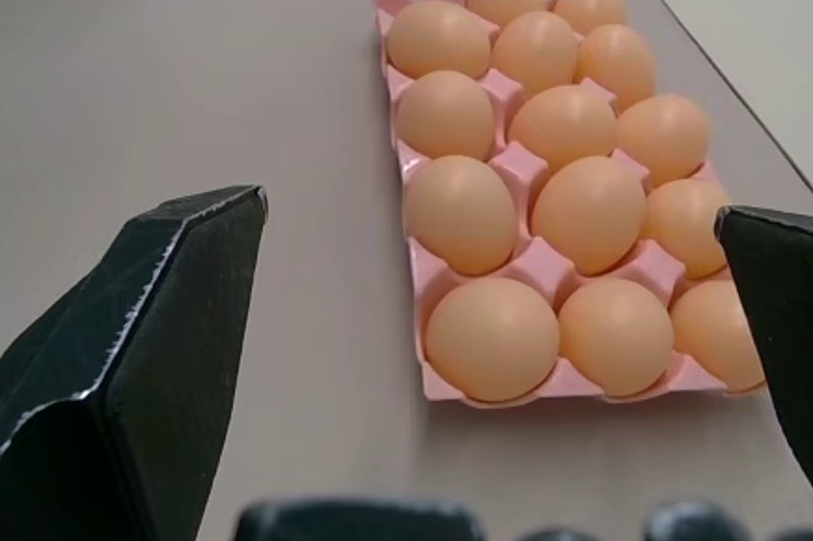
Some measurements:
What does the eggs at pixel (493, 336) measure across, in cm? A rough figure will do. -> 4 centimetres
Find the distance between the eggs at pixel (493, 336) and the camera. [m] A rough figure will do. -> 0.23 metres
